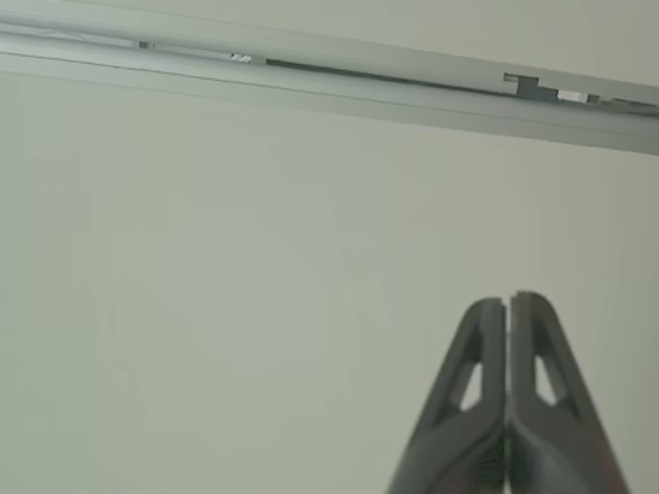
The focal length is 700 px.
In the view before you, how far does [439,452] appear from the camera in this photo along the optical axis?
0.077 metres

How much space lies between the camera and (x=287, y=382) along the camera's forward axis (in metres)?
0.934

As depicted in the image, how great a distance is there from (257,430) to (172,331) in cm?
17.8

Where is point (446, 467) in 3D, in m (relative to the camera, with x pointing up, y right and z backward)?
(-0.024, 0.013, -0.075)

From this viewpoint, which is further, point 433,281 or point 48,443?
point 48,443

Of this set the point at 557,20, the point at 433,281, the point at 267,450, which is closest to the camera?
the point at 557,20

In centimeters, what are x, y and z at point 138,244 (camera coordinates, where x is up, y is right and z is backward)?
(0.2, -21.4, -89.1)

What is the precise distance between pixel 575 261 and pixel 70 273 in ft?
1.989

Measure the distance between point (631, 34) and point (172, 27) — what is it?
45.5cm

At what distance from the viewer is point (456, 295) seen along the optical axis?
80.4 centimetres

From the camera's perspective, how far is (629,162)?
0.675m

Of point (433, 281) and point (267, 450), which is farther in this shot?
point (267, 450)

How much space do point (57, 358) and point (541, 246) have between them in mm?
650

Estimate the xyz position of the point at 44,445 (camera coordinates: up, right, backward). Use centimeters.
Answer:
(-27.9, -38.8, -109.7)

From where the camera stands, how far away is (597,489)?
0.218 feet

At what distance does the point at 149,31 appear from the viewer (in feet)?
2.515

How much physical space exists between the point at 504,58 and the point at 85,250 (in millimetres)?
545

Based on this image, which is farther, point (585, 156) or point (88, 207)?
point (88, 207)

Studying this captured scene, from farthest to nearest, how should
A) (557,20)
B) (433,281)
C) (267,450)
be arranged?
(267,450) > (433,281) > (557,20)

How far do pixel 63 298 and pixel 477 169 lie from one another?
1.792ft

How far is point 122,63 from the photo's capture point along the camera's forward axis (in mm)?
788

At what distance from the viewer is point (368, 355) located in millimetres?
881

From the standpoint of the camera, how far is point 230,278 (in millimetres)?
879
